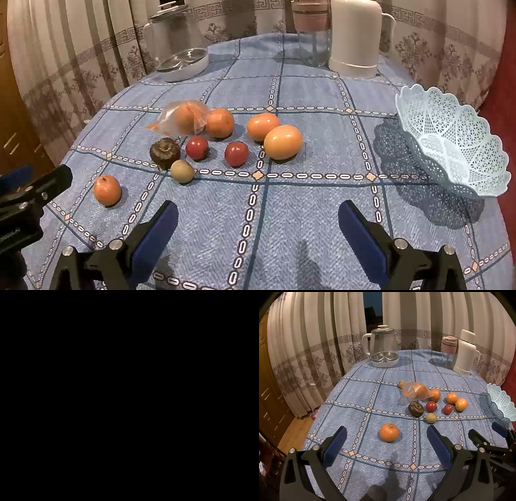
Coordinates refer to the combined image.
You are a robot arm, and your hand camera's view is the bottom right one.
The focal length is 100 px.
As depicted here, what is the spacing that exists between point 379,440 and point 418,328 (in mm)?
645

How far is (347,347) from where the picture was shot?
537 millimetres

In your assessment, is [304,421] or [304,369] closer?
[304,369]

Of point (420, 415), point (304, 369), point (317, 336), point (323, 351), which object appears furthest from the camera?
point (304, 369)

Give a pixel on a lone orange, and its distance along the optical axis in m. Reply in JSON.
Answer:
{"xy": [389, 432], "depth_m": 0.186}

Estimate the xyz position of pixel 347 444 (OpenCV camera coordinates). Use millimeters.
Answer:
(-87, 102, 189)

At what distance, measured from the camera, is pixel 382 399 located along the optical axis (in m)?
0.296

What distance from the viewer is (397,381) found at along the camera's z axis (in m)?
0.365

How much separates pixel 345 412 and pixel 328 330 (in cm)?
63.6

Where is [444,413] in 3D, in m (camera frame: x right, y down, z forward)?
(0.163, 0.044, 0.243)

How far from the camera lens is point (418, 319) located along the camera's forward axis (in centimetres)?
44.9

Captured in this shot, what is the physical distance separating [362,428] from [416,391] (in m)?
0.167

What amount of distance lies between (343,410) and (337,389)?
0.358 feet

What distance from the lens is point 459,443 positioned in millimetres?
169

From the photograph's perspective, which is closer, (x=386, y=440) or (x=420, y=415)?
(x=386, y=440)

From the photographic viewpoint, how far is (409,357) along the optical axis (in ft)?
1.774

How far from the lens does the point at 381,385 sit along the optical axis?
347 millimetres

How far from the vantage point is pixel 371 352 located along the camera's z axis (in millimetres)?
468
